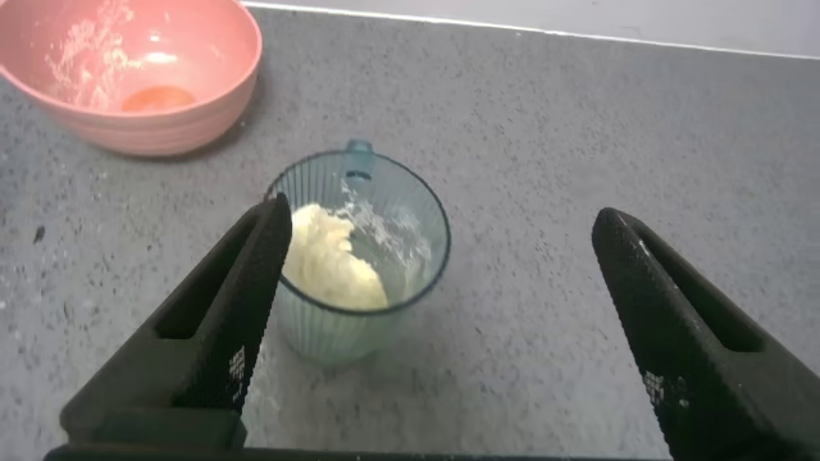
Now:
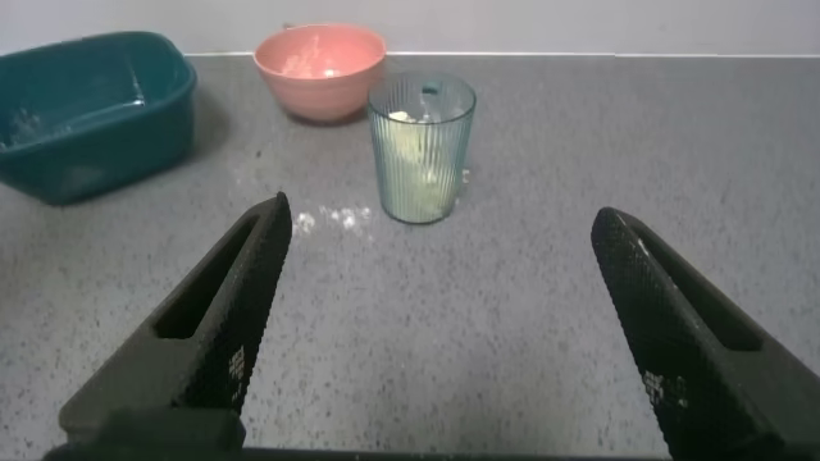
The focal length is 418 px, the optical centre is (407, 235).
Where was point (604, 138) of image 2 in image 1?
[550, 175]
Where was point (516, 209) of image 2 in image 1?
[470, 310]
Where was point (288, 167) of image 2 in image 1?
[108, 260]
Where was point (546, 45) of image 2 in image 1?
[468, 12]
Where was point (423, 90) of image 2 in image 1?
[347, 174]
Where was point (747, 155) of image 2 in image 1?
[681, 194]
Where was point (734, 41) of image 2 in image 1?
[654, 28]
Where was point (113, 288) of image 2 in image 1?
out of view
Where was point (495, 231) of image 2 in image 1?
[449, 355]
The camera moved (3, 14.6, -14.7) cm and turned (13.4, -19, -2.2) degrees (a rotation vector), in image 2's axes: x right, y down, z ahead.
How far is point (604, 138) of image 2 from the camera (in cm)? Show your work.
Match in image 1: (550, 175)
Lens distortion: small
Corrected for the turn = (550, 175) rotated by (-13.4, 19, 2.2) degrees = (732, 282)
Shift in y = 282 − 138 = 144 px
Pixels from centre = 282 − 235 = 47 px
Depth = (focal length × move down − pixels from centre × move ahead) ÷ shift = (418 × 14.6 − 47 × (-14.7)) ÷ 144 = (6102.8 − (-690.9)) ÷ 144 = 6793.7 ÷ 144 = 47.2 cm
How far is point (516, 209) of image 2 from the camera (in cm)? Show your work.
Match in image 1: (470, 310)
Lens distortion: small
Corrected for the turn = (470, 310) rotated by (-13.4, 19, 2.2) degrees = (632, 441)
Shift in y = 441 − 209 = 232 px
Pixels from centre = 441 − 235 = 206 px
Depth = (focal length × move down − pixels from centre × move ahead) ÷ shift = (418 × 14.6 − 206 × (-14.7)) ÷ 232 = (6102.8 − (-3028.2)) ÷ 232 = 9131 ÷ 232 = 39.4 cm
